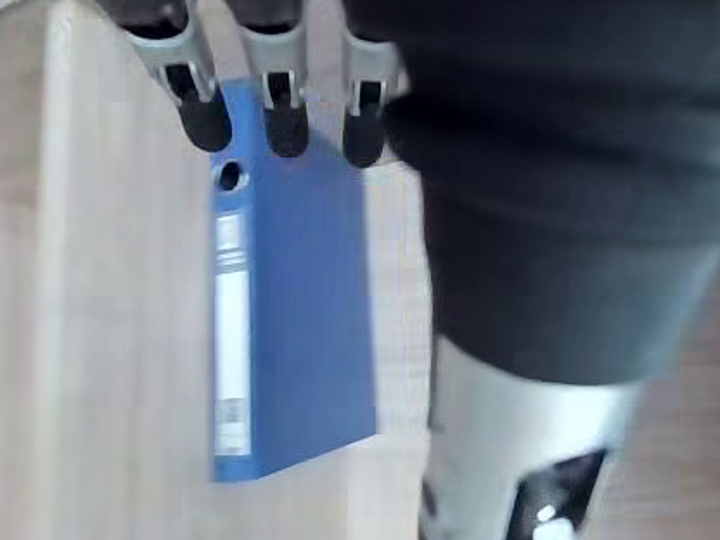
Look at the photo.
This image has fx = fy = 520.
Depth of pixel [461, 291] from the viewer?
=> 8.8 centimetres
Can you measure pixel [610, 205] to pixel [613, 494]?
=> 47.1 centimetres
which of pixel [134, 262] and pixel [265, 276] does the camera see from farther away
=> Pixel [265, 276]
